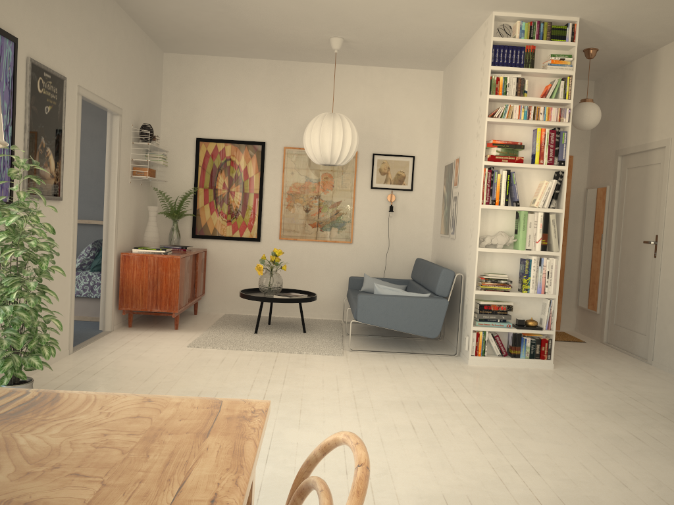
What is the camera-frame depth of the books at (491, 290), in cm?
493.9
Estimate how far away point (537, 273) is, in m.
4.963
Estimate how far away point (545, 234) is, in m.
4.917
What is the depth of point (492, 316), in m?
4.944
